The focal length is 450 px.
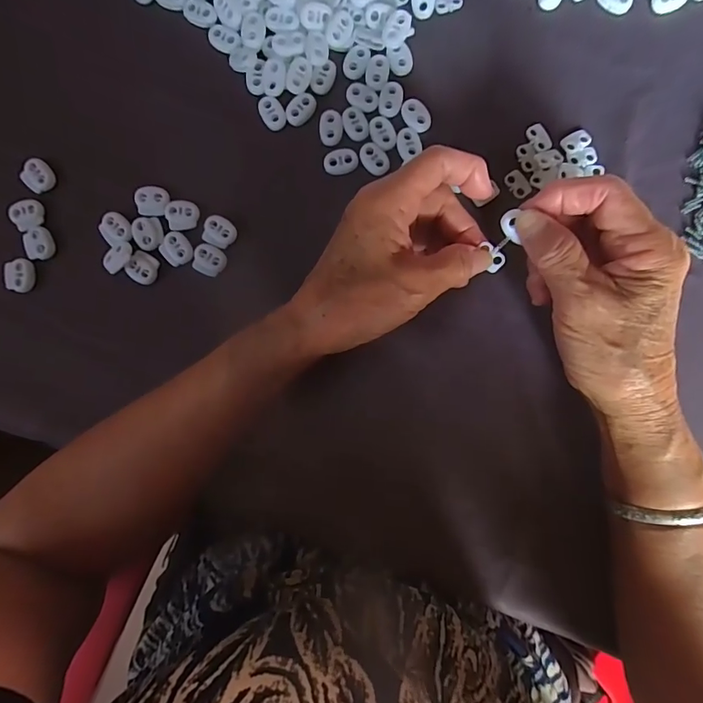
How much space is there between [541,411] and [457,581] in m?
0.127

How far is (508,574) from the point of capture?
295 millimetres

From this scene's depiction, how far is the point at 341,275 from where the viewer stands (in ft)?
0.747

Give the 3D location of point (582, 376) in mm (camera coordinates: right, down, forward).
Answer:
(123, 13, 238)

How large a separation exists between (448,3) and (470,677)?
408mm

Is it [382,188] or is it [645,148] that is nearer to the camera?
[382,188]

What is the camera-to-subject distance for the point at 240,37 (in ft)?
0.969

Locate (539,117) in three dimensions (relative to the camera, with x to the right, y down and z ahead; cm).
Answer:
(12.4, -15.4, 29.5)

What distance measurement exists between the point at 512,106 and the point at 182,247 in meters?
0.238

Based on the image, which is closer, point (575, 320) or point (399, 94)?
point (575, 320)

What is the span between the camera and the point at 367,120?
29.6cm

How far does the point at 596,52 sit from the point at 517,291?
0.168m

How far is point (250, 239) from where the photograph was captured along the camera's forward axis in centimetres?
69.0

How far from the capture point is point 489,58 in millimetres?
299

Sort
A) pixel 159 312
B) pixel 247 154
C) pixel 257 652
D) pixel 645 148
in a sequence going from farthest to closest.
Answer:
pixel 247 154 → pixel 159 312 → pixel 645 148 → pixel 257 652

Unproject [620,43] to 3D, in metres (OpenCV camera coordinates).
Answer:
(0.177, -0.203, 0.296)

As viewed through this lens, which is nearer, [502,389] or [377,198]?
[377,198]

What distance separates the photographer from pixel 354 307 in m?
0.226

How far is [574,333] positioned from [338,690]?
20.3 cm

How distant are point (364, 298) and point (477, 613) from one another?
226mm

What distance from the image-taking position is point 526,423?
297 mm

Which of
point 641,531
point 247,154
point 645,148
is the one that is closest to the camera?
point 641,531

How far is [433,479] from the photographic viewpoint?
30.5 cm
